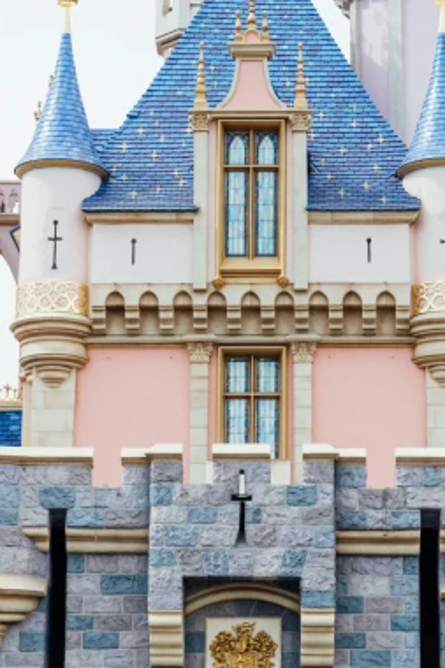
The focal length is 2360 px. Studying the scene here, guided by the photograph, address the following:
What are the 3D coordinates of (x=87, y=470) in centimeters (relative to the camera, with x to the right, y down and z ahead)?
(-125, 126, 2184)

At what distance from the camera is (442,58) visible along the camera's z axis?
104 ft

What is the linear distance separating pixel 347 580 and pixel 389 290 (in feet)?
30.2

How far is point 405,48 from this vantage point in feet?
115

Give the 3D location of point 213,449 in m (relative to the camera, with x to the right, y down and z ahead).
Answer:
(-0.08, 1.05, 21.68)

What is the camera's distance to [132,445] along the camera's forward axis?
30.1 m

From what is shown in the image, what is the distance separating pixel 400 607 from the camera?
21.6 metres

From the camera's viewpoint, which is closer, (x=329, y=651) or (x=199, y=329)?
(x=329, y=651)

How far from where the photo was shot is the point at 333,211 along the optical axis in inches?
1202

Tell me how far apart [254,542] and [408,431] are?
9.05 meters

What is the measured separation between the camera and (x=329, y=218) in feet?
100

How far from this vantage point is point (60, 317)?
30.2 m

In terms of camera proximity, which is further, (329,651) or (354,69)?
(354,69)

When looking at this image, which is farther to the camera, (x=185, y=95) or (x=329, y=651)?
(x=185, y=95)

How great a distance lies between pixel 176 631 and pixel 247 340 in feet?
31.2

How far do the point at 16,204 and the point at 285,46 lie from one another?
17.2 feet

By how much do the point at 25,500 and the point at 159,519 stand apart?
1.29m

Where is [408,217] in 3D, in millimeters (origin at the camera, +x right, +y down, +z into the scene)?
(2418, -1516, 30542)

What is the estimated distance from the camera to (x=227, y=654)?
21.5 meters

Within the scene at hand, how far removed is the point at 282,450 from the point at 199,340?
1802 millimetres

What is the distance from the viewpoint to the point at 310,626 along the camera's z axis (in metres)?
21.2
